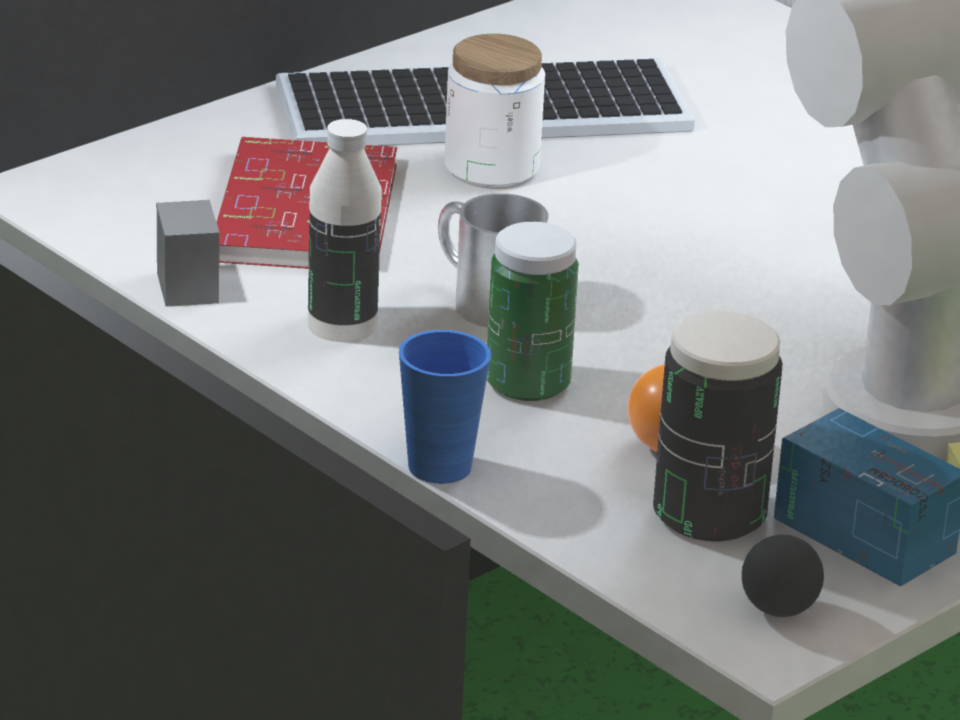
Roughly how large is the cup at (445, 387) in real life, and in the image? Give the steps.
Actual size: about 11.2 cm
Edge pixels: (445, 330), (445, 483)
Size in the image = 483 - 330 = 153 px
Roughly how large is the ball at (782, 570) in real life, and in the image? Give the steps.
Actual size: about 5.6 cm
Edge pixels: (782, 534), (782, 616)
Size in the image = 616 - 534 = 82 px
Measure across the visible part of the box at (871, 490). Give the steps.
Actual size: about 9.1 cm
Edge pixels: (840, 553), (897, 438)
Size in the image = sqrt((897 - 840)^2 + (553 - 438)^2) = 128 px
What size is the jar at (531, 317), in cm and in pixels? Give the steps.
Actual size: about 13.6 cm
Edge pixels: (526, 400), (537, 222)
Size in the image = sqrt((537 - 526)^2 + (400 - 222)^2) = 178 px
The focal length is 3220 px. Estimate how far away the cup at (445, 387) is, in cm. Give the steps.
Depth = focal length * actual size / size in the image = 3220 * 11.2 / 153 = 235.7 cm
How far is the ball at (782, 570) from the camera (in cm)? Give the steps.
Depth = focal length * actual size / size in the image = 3220 * 5.6 / 82 = 219.9 cm
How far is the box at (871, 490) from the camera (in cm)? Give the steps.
Depth = focal length * actual size / size in the image = 3220 * 9.1 / 128 = 228.9 cm
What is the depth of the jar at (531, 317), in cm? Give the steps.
Depth = focal length * actual size / size in the image = 3220 * 13.6 / 178 = 246.0 cm
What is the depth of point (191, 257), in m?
2.542
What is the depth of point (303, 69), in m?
2.948
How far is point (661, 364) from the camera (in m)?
2.514
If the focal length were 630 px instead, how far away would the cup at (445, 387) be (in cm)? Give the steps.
Depth = focal length * actual size / size in the image = 630 * 11.2 / 153 = 46.1 cm
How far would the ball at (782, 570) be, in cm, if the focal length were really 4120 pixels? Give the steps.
Depth = focal length * actual size / size in the image = 4120 * 5.6 / 82 = 281.4 cm
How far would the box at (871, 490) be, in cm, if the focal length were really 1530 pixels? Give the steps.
Depth = focal length * actual size / size in the image = 1530 * 9.1 / 128 = 108.8 cm
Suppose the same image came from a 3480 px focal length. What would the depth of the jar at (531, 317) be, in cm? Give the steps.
Depth = focal length * actual size / size in the image = 3480 * 13.6 / 178 = 265.9 cm
